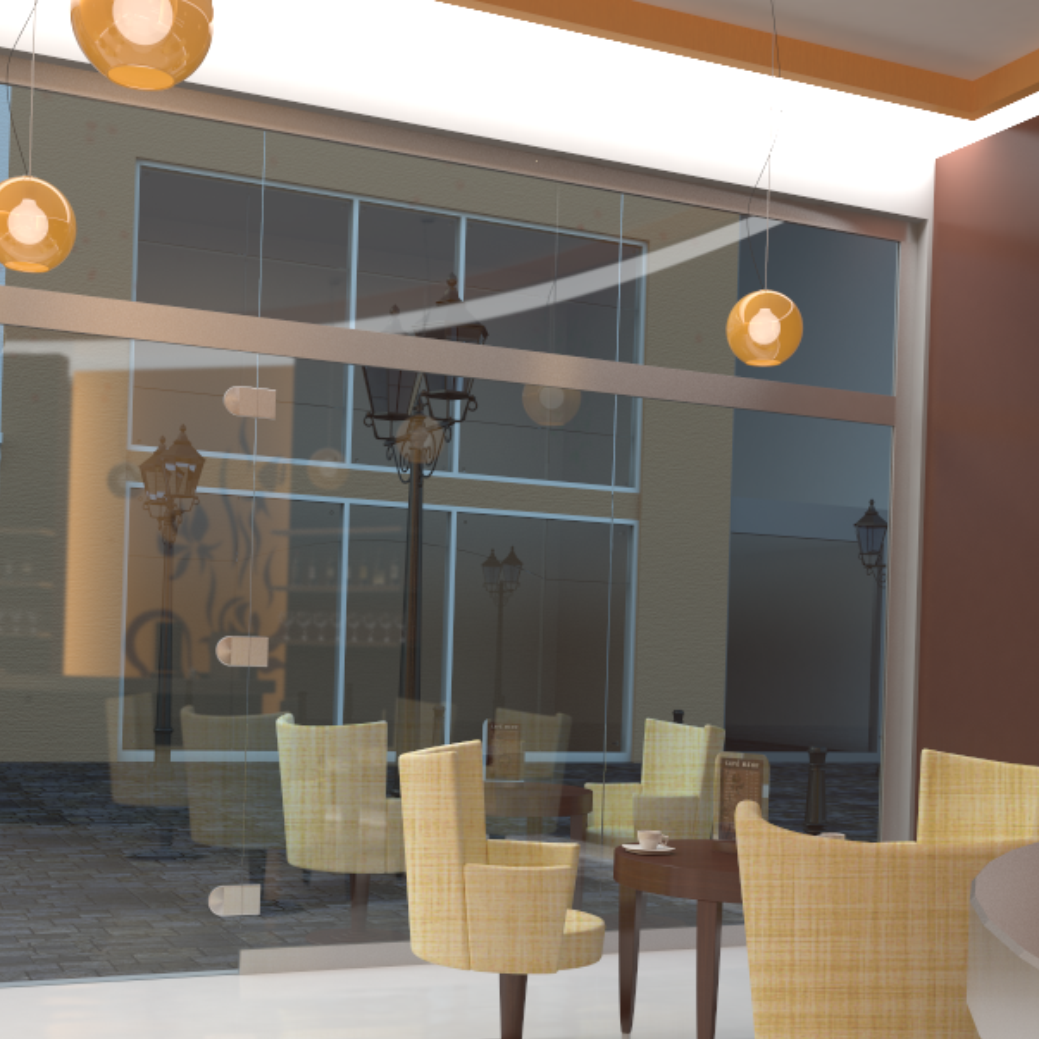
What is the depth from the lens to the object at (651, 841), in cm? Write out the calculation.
Edge pixels: (620, 845), (673, 848)
Real span across the view: about 17.3 cm
Apparent span = sqrt((673 - 620)^2 + (848 - 845)^2) = 53 px
Focal length: about 1530 px
Distance = focal length * real span / apparent span = 1530 * 17.3 / 53 = 499.4 cm
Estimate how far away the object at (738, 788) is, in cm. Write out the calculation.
Edge pixels: (732, 752), (731, 842)
Real span across the view: about 29.9 cm
Apparent span = sqrt((732 - 731)^2 + (842 - 752)^2) = 90 px
Distance = focal length * real span / apparent span = 1530 * 29.9 / 90 = 508.3 cm
